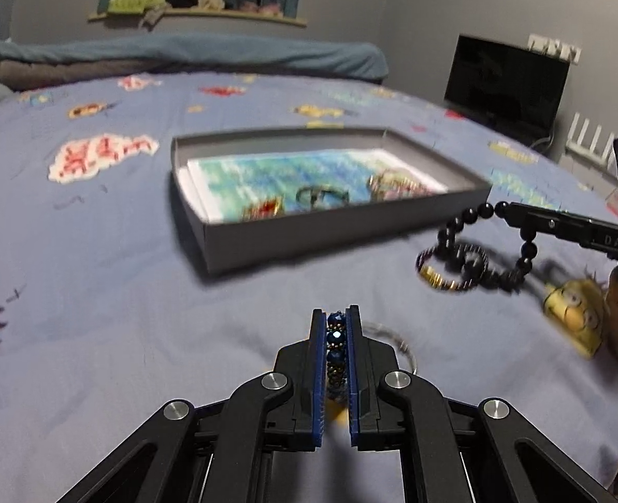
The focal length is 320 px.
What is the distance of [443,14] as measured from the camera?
160.6 cm

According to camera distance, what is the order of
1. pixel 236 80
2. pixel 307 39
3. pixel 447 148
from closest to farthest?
1. pixel 447 148
2. pixel 236 80
3. pixel 307 39

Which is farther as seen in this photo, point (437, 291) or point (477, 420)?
point (437, 291)

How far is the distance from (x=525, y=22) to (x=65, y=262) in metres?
2.110

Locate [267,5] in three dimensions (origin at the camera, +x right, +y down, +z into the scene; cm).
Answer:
(-38.8, -197.0, 201.4)

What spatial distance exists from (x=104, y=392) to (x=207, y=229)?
103 millimetres

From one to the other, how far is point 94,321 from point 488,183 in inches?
14.39

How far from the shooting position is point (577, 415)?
12.3cm

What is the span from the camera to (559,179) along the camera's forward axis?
52.4cm

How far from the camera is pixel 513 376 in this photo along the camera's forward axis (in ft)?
0.487

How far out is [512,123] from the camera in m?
1.276

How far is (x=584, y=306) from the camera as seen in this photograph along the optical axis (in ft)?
0.699

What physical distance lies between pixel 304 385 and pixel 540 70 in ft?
5.585

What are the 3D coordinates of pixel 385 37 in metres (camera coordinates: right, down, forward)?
(0.592, -1.762, 2.151)

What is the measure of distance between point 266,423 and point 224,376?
7.7cm

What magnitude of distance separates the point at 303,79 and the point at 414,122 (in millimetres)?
580

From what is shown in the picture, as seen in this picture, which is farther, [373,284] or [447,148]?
[447,148]

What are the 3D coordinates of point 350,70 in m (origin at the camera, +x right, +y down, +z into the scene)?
(0.162, -0.756, 1.174)

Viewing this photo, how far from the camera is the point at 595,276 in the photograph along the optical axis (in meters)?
0.253

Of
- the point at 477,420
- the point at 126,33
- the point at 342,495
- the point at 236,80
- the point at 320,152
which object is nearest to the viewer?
the point at 477,420

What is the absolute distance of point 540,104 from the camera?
3.611ft

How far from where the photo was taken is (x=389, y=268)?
21.6cm
